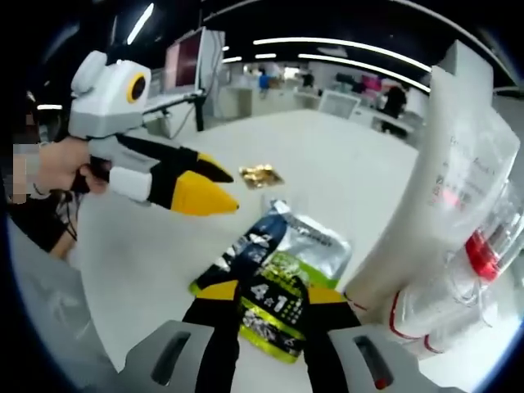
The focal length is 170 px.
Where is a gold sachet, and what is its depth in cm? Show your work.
Position in the image: (260, 174)
Edges: (242, 179), (277, 173)
Apparent span = sqrt((277 - 242)**2 + (179 - 173)**2) = 36 px
Real span ~ 6.4 cm
Depth = focal length * real span / apparent span = 170 * 6.4 / 36 = 30.2 cm
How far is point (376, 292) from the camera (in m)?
0.089
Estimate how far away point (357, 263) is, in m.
0.177
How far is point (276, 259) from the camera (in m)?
0.176
